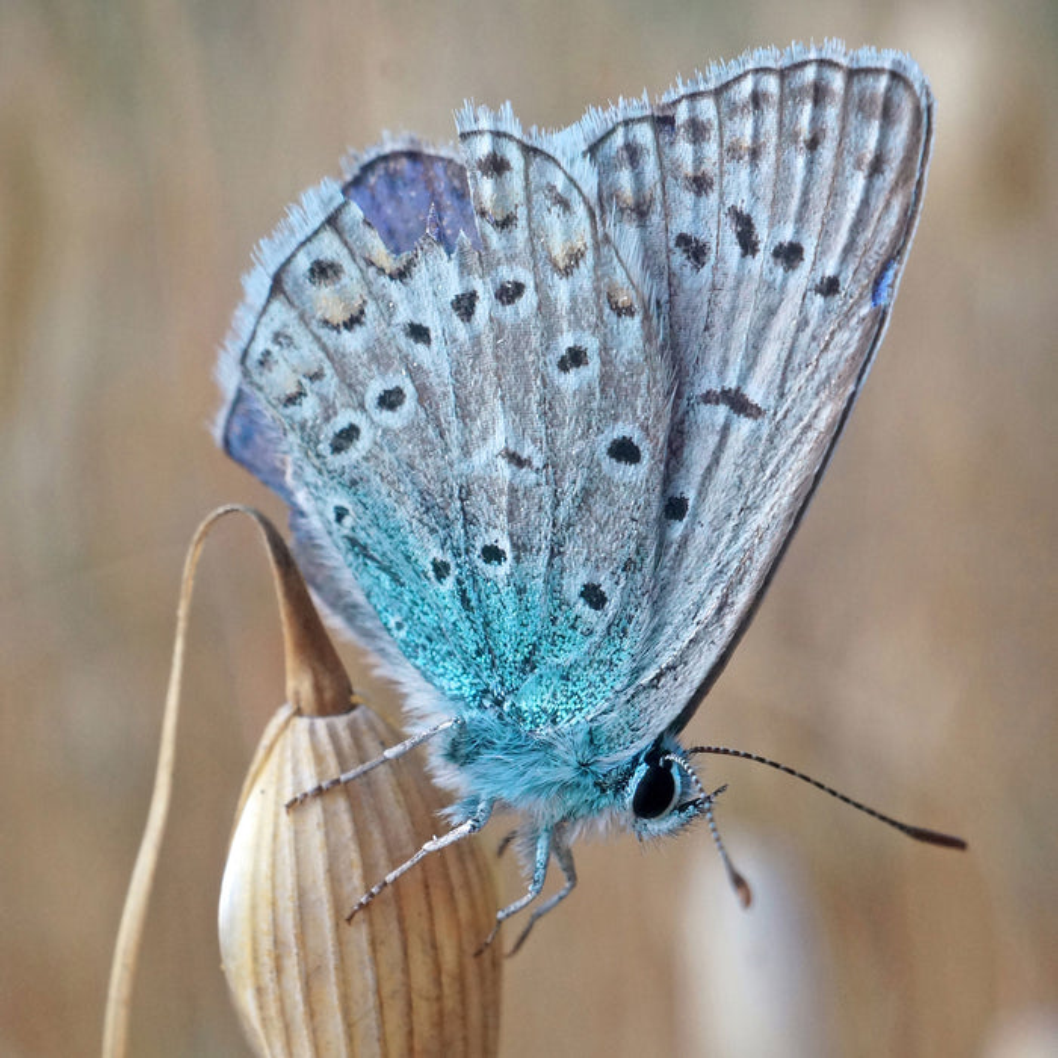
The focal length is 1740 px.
Checking: how far is point (528, 318) from the butterfly seen at (575, 413)?
0.3 cm
How far into the scene is the butterfly seen at (575, 413), counting from the camera?
a) 8.8 cm
b) 4.7 cm
b)
What is the Euclidean distance between the ribbed seed pod seen at (324, 880) and point (674, 615)?
1.2 cm
quick q: the ribbed seed pod seen at (324, 880) under 6.2 cm from the cam?
a) Yes
b) No
a)
I'm wondering how far point (597, 751) is from point (748, 136).
1.7 cm
Report the depth value at point (674, 615).
a) 4.6 cm
b) 9.7 cm
a)
Please report the distance between the lens and point (748, 136).
a) 2.9 cm
b) 4.4 cm
c) 1.3 cm
d) 1.9 cm
b)
